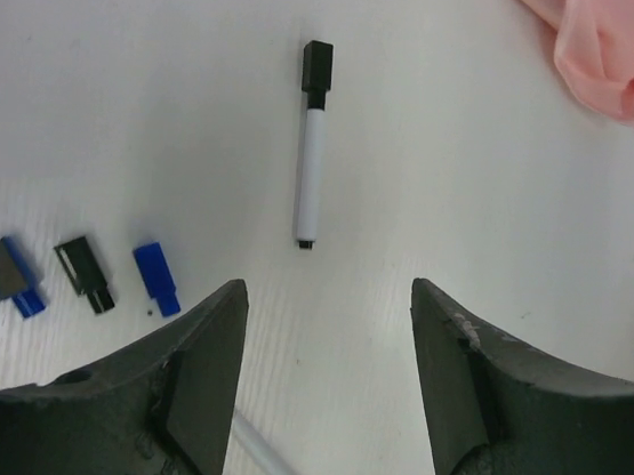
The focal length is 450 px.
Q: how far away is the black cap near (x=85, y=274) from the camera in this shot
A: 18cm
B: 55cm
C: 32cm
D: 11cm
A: A
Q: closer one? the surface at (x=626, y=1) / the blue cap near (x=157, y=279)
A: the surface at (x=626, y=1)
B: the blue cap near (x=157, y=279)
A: B
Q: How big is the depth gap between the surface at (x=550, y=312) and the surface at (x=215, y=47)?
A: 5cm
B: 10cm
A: B
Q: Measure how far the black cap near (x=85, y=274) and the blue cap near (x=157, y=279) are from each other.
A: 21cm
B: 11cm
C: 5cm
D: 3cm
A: D
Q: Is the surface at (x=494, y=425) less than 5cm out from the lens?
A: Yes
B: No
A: B
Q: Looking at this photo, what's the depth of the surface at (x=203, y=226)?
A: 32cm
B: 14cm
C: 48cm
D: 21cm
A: D
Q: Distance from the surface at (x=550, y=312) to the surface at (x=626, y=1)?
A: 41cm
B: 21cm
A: B
